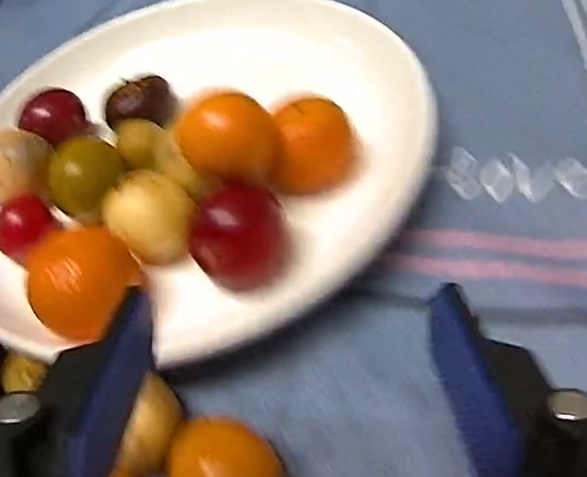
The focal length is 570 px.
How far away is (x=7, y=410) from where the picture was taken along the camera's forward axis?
0.251 feet

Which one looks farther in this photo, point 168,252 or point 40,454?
point 168,252

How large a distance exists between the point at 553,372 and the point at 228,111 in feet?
0.509

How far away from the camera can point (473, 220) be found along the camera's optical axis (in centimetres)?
23.1

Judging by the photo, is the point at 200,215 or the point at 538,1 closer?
the point at 200,215

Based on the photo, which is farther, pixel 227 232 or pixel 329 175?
pixel 329 175

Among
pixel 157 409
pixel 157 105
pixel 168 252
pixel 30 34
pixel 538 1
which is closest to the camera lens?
pixel 157 409

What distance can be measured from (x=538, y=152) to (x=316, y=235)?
0.111 metres

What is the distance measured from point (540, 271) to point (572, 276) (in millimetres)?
13

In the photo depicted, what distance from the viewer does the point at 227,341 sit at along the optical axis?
0.181 m

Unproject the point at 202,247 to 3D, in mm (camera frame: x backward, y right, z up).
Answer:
(-209, -34, -4)

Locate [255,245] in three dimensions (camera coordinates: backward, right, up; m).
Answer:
(-0.206, -0.014, -0.003)

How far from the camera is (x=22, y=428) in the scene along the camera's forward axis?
0.073 meters

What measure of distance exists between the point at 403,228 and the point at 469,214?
0.096 feet

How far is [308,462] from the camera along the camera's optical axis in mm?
182

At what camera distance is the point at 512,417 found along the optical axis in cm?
7.8

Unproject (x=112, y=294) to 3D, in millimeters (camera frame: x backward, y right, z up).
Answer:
(-202, -67, -22)

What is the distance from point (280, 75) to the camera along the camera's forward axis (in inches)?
12.17

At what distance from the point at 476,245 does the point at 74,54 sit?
0.893 feet

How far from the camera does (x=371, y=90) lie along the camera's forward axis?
278 mm

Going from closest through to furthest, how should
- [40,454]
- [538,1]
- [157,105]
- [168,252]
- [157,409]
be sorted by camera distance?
[40,454] → [157,409] → [168,252] → [157,105] → [538,1]

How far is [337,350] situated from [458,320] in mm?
106

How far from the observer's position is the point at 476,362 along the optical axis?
0.093 metres
